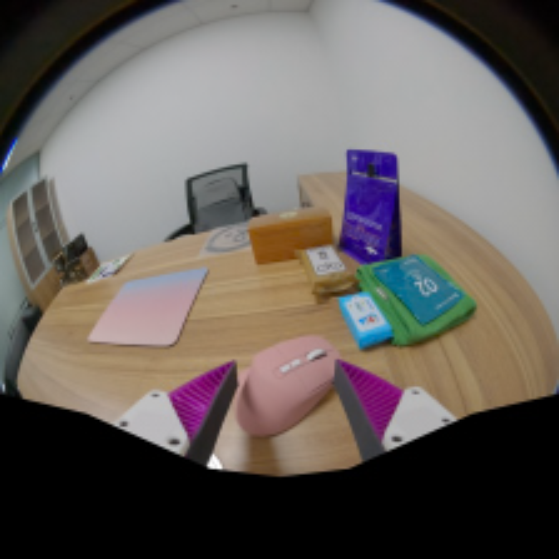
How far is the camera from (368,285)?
29.0 cm

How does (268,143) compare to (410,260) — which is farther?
(268,143)

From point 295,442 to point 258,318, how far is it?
18.0cm

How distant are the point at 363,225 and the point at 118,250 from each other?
238.3 centimetres

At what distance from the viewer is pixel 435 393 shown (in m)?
0.16

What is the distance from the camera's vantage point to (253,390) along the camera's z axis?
0.17 meters

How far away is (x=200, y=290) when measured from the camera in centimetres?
38.3

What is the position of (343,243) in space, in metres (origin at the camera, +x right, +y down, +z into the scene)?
(0.122, -0.068, 0.405)

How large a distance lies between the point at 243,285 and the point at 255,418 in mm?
240

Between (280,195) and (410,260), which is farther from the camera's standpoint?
(280,195)

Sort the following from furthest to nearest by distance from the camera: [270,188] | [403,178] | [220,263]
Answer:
[270,188]
[403,178]
[220,263]

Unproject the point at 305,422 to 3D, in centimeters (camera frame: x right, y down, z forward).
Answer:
(2.4, 13.5, 17.1)

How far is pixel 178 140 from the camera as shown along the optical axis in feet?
4.36

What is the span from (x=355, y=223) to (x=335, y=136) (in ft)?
4.80

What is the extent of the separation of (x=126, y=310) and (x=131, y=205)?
1.78 m

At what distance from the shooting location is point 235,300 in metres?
0.34

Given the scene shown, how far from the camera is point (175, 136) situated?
4.269 ft

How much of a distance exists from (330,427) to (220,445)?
106mm

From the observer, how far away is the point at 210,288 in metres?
0.38

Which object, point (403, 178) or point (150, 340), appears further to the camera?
point (403, 178)

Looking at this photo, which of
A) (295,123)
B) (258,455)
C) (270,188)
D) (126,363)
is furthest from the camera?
(270,188)

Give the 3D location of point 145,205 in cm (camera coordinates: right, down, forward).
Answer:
(-120.4, -65.7, 161.4)

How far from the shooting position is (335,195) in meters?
0.76
